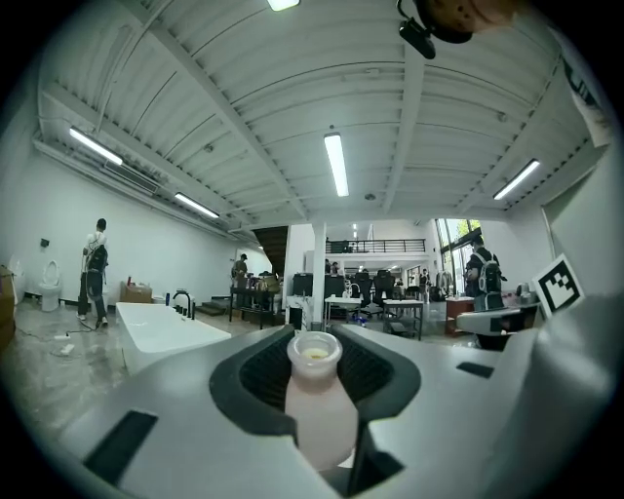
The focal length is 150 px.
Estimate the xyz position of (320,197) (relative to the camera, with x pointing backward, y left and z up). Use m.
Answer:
(-3.214, -0.187, 1.218)

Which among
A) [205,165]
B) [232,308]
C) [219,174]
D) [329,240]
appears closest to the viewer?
[205,165]

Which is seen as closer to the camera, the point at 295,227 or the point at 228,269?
the point at 295,227

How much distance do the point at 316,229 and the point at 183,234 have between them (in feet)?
12.893

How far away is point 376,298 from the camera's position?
3.396 m

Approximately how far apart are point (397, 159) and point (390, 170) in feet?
1.316

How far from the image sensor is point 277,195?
3.201 meters

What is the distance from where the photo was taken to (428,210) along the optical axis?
3.039 metres

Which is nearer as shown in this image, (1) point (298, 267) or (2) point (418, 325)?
(2) point (418, 325)

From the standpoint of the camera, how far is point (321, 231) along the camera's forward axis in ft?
12.129

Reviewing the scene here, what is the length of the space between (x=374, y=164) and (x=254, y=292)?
149.57 inches

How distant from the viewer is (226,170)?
2.330m

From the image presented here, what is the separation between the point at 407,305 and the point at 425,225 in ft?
23.820

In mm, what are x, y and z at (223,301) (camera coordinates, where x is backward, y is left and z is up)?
(-4680, 3165, -1820)

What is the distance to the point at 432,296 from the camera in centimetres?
635.0

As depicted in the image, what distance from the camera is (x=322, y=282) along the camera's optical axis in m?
3.424

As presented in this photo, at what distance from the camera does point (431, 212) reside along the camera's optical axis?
301.0cm

